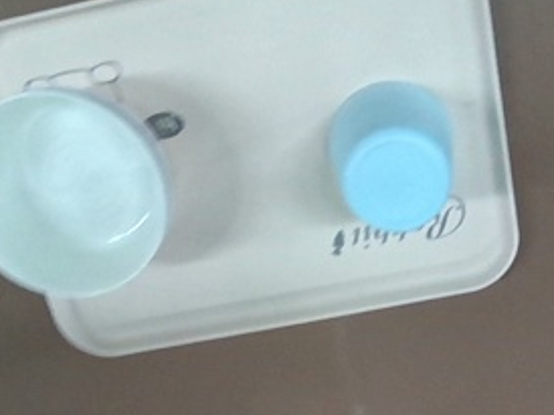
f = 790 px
How wide is the light blue cup at (391, 130), for grasping purposes?
approximately 6.7 cm
Can you tell how far the light blue cup at (391, 130) is from the camera?
approximately 39.3 cm
